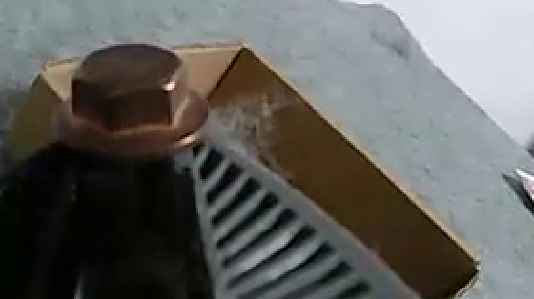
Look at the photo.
(1) Is the copper-coloured bolt at (134, 107) broader than 4 cm? True or false?
Solution: False.
(2) the move from the cardboard box at (334, 170) to the copper-coloured bolt at (134, 107) in camera left/right, up/down, forward/back?
Solution: Left by 8.9 cm / up by 6.0 cm / back by 30.6 cm.
